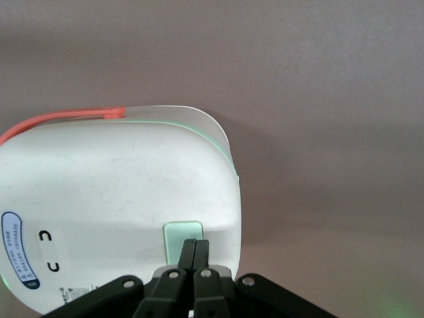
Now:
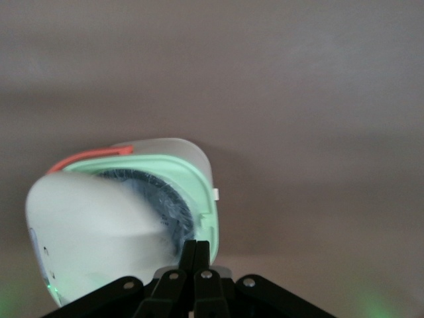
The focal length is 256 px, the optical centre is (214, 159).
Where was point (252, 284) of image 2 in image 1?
on the gripper
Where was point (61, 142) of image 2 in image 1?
[40, 104]
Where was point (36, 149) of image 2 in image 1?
[7, 111]
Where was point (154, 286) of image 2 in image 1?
on the gripper
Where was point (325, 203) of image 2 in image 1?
[371, 205]
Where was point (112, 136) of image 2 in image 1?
[105, 101]
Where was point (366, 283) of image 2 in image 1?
[408, 304]
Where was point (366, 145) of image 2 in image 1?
out of view
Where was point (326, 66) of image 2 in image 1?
[402, 20]
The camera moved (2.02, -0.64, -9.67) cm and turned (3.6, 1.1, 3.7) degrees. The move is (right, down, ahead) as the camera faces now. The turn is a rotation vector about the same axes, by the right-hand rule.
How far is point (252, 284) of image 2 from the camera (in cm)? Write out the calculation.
Match in image 1: it moves with the camera, so can't triangulate
Depth by eye ≈ 9.9 cm
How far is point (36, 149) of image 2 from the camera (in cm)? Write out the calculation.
Match in image 1: (7, 111)
Lens distortion: small
Without the rotation = (7, 111) rotated by (-3.6, -1.1, -3.7) degrees = (-2, 140)
Parallax in x = -2 − 36 = -38 px
Pixels from centre = -2 − 214 = -216 px
Depth = (focal length × move right − pixels from centre × move ahead) / parallax = (256 × 2.02 − (-216) × (-9.67)) / (-38) = (517.12 − 2088.72) / (-38) = -1571.6 / (-38) = 41.4 cm
